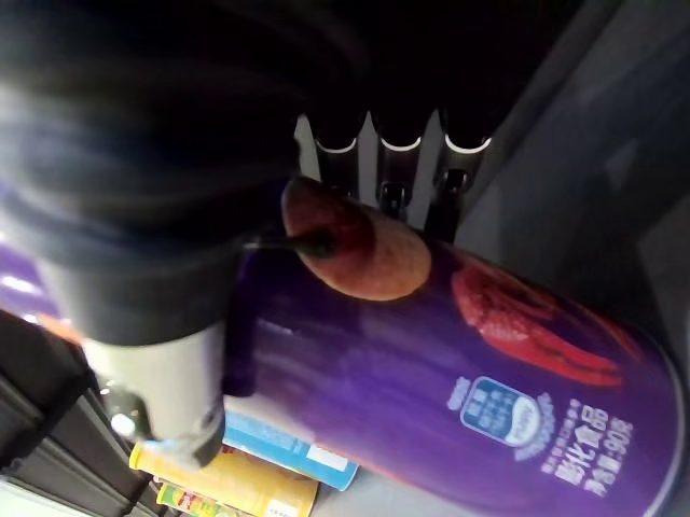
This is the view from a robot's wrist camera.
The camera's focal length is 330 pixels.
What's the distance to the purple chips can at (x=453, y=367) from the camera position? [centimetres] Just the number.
8

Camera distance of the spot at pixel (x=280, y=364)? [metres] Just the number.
0.08

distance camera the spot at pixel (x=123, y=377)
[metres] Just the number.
0.07

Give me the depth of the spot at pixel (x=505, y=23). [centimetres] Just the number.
6

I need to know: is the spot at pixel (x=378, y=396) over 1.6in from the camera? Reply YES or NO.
YES.

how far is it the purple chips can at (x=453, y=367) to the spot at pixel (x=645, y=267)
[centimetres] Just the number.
8

